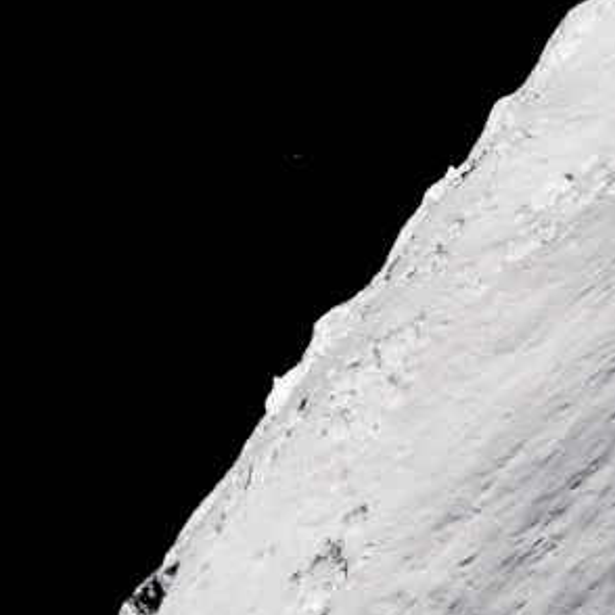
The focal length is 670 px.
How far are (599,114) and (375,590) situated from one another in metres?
31.5

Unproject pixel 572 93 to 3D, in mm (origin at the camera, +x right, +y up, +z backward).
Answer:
(20206, 16186, -46467)

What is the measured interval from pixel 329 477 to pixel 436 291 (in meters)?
11.3

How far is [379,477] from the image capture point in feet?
94.8

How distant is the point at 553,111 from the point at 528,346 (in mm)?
28419

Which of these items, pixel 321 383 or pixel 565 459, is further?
pixel 321 383

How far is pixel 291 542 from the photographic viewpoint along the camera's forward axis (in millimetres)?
32173

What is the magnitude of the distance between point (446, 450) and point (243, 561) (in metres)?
14.6

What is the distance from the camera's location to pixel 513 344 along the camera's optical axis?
26.8 m

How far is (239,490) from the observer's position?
4392 centimetres

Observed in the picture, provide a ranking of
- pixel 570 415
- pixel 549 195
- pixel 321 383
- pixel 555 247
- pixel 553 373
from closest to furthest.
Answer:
1. pixel 570 415
2. pixel 553 373
3. pixel 555 247
4. pixel 549 195
5. pixel 321 383

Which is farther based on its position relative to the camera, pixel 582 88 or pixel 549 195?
pixel 582 88

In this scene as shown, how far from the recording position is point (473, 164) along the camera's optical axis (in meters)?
51.5

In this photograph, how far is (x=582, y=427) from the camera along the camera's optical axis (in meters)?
17.0

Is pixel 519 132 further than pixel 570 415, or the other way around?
pixel 519 132

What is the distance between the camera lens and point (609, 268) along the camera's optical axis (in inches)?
934

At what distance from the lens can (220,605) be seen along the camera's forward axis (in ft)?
114

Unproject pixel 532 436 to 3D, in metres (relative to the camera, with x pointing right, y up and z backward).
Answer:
(6.73, -3.65, -19.98)

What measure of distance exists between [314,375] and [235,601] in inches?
719

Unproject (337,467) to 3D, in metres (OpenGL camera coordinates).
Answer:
(1.76, -7.03, -33.25)

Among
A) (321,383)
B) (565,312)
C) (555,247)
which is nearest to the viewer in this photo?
(565,312)

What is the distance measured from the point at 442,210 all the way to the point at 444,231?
640 centimetres

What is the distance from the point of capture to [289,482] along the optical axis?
123 feet
